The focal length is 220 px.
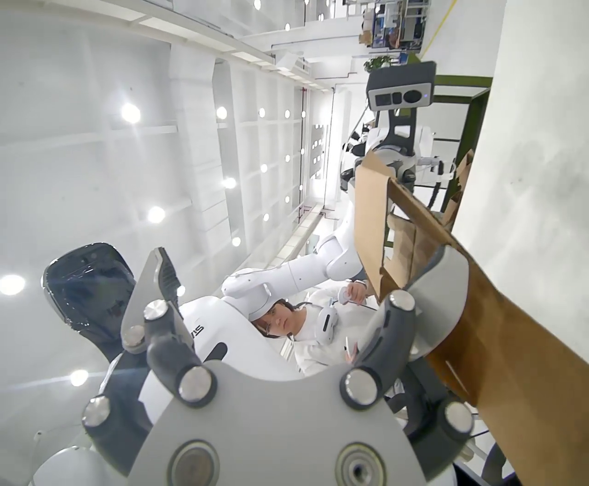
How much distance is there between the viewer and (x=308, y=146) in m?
6.531

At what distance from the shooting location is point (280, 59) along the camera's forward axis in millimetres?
4241

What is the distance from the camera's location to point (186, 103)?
12.172ft

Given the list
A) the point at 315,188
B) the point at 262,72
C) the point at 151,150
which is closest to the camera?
the point at 151,150

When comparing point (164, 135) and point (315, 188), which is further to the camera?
point (315, 188)

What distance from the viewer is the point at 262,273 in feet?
1.981

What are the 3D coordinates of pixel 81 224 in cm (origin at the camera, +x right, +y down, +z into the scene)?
(-293.6, -4.5, 281.0)

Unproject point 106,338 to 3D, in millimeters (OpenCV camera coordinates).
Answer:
(-389, 228, 417)

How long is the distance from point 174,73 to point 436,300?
187.08 inches

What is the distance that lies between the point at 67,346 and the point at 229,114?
4.583 metres

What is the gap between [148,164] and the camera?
350.8 centimetres

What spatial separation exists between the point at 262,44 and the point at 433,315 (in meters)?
5.499

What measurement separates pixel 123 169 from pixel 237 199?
2.204m

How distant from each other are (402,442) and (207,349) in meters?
0.394

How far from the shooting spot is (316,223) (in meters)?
6.627

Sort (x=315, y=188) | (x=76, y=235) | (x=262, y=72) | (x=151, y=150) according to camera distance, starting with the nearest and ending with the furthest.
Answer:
(x=76, y=235), (x=151, y=150), (x=262, y=72), (x=315, y=188)

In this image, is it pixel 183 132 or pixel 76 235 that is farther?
pixel 183 132

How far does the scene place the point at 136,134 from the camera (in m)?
3.281

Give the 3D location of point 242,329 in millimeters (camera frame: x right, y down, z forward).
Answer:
(-103, 200, 427)

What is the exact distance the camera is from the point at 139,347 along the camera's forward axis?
7.3 cm

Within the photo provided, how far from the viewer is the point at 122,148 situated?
10.310 ft

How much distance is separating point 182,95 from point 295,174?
3646 mm

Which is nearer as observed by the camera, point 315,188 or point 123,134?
point 123,134
